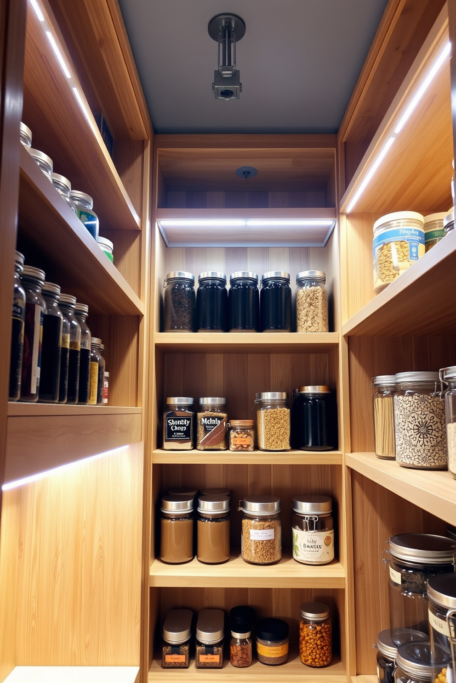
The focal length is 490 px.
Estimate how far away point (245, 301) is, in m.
1.696
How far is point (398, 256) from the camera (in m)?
1.217
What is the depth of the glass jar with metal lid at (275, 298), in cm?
168.1
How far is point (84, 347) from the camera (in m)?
1.115
